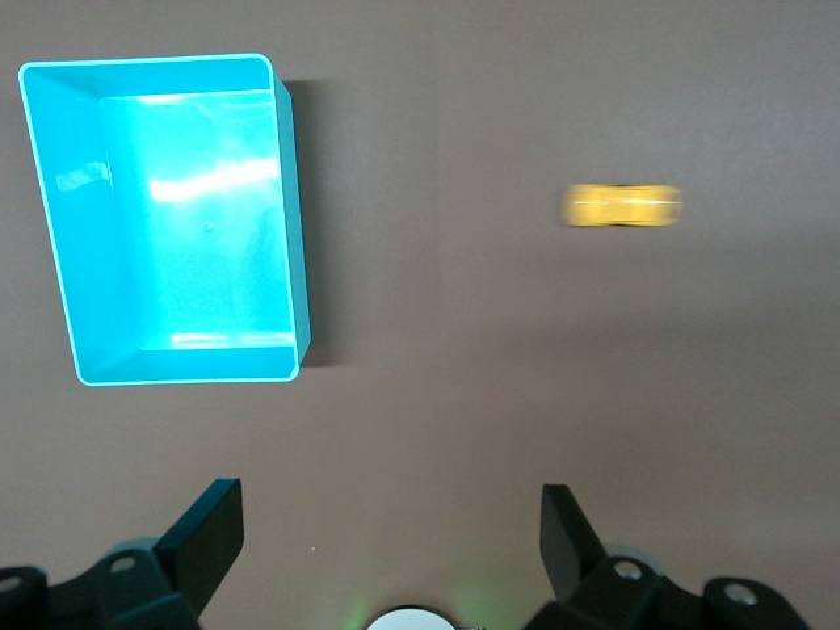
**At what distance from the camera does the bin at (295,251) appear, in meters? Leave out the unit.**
0.565

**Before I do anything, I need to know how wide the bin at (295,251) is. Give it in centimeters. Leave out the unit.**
25.4

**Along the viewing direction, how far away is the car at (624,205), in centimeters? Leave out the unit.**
59.2

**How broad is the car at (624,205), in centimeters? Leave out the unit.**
4.7

